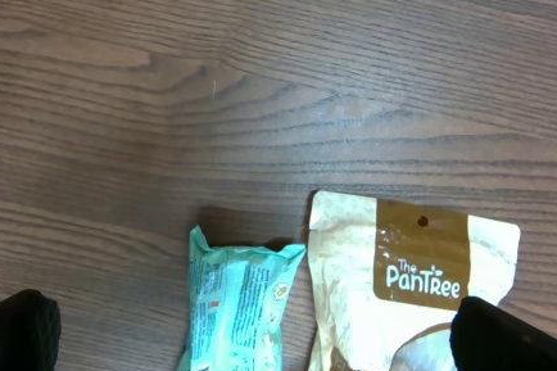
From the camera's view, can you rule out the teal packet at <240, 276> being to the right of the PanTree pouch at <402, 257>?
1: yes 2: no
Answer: 1
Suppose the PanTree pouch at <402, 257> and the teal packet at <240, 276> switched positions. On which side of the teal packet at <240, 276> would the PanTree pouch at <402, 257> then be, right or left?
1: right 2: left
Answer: 2
